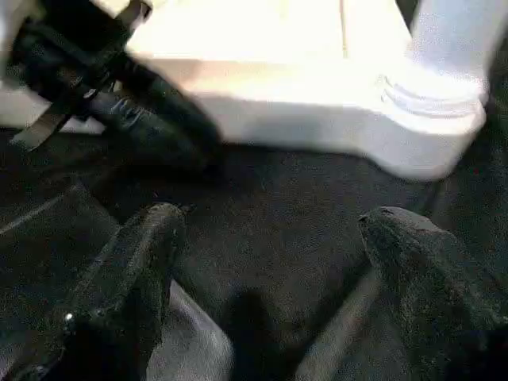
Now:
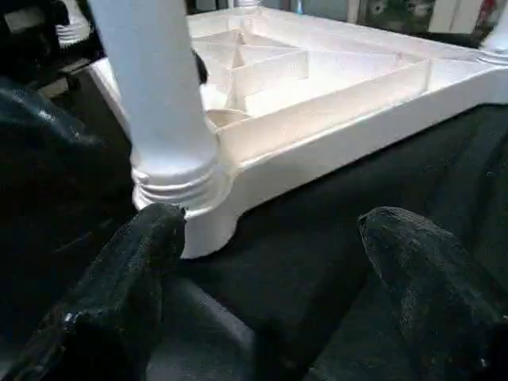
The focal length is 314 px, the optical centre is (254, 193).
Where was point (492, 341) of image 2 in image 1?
on the gripper
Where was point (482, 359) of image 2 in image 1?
on the gripper
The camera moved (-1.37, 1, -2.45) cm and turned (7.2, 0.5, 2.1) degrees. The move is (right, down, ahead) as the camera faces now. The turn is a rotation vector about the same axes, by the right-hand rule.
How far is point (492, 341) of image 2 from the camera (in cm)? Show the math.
Same point in image 1: it moves with the camera, so can't triangulate
Depth ≈ 5.6 cm
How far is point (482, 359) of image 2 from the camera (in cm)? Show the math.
Same point in image 1: it moves with the camera, so can't triangulate
Depth ≈ 5.6 cm
